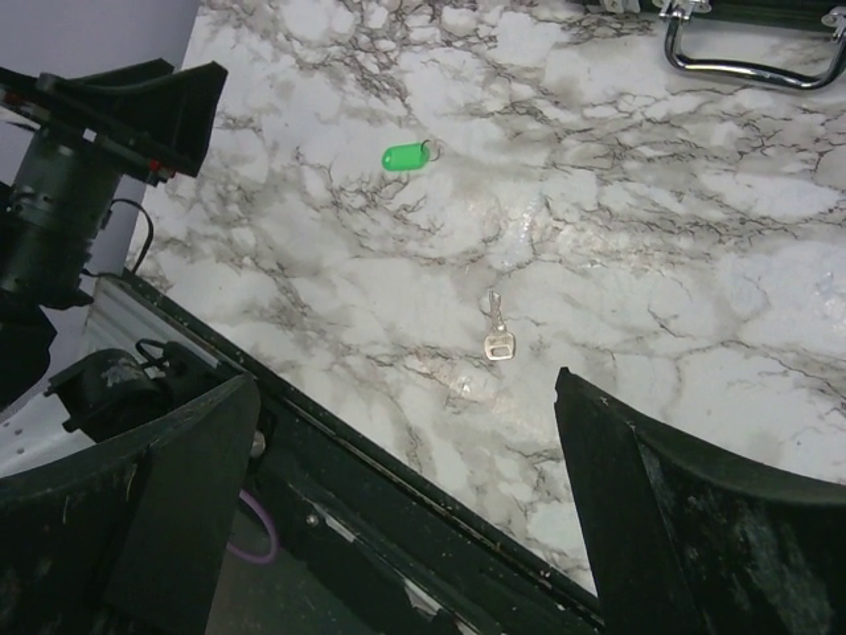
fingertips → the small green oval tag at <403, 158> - 351 mm
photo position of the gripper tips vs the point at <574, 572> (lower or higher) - higher
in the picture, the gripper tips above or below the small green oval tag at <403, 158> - below
